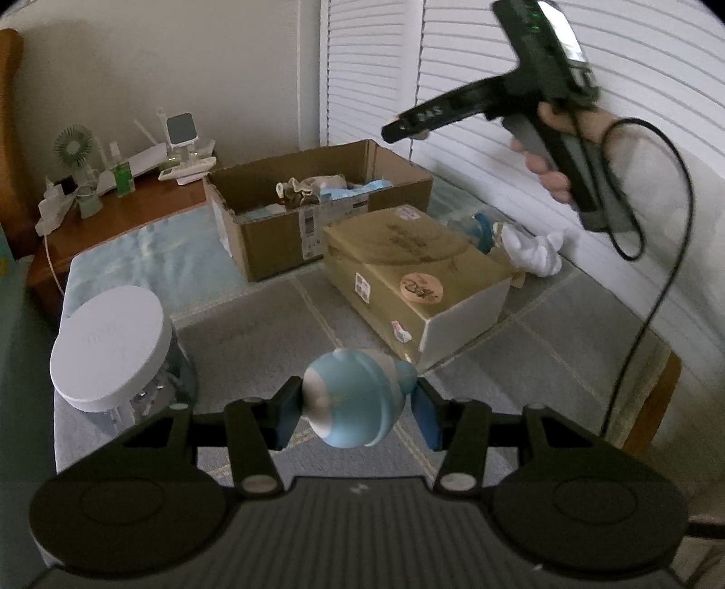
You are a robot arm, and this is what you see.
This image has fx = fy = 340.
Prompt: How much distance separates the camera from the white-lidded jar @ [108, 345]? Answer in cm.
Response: The depth is 16.8 centimeters.

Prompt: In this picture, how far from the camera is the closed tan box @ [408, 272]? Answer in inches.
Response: Maybe 9.2 inches.

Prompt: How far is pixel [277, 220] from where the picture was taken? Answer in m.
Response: Approximately 0.281 meters.

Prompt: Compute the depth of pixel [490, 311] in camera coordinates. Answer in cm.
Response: The depth is 25.3 centimeters.

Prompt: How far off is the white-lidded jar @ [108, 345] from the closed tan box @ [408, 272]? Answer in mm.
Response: About 207 millimeters apart.

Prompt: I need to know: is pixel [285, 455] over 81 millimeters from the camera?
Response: yes

